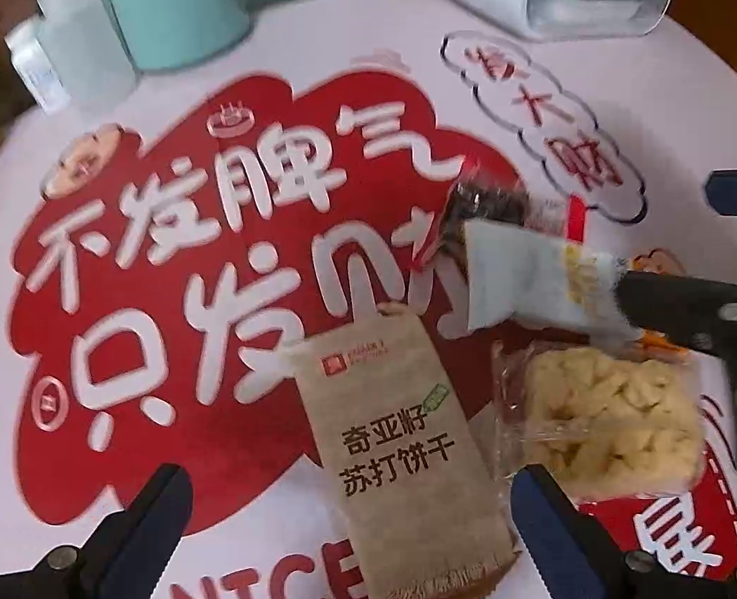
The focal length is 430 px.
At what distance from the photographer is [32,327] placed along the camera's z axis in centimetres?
19.8

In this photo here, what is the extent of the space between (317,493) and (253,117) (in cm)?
23.4

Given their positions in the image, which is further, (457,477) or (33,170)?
(33,170)

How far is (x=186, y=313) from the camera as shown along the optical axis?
0.197 metres

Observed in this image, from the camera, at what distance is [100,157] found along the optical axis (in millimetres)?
262

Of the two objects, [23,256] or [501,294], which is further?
[23,256]

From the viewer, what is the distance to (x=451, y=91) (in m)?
0.271

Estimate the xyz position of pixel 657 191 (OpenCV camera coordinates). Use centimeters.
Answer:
(18.9, -7.6, 23.1)

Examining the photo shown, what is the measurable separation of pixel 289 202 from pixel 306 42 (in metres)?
0.184

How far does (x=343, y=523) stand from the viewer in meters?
0.151

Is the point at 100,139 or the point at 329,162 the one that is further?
the point at 100,139

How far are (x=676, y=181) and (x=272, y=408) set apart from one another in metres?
0.294

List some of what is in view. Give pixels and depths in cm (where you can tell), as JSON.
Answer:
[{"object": "dark clear-wrapped snack", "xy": [498, 205]}, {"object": "brown cracker packet", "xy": [407, 474], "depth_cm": 14.7}, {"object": "white squeeze bottle", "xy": [76, 38], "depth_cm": 23.5}]

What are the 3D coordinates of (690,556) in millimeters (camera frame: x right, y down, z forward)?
(154, 112, 132)

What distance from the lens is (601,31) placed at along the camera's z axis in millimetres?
319

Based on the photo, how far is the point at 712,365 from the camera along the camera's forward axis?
0.176 m

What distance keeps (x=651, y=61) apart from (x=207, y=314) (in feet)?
1.507

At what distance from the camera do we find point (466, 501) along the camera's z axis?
0.461 feet
